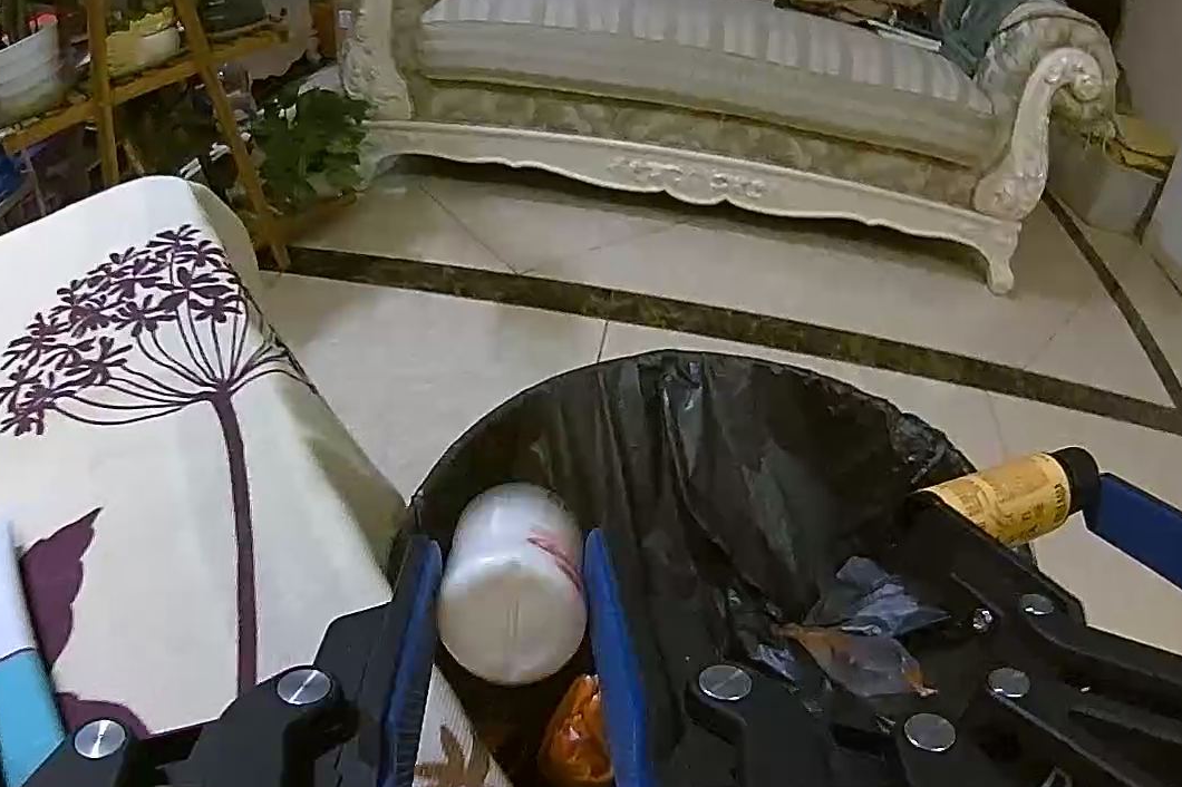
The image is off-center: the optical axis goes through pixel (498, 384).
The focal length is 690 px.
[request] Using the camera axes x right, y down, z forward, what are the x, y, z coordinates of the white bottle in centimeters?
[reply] (0.1, 3.4, 10.7)
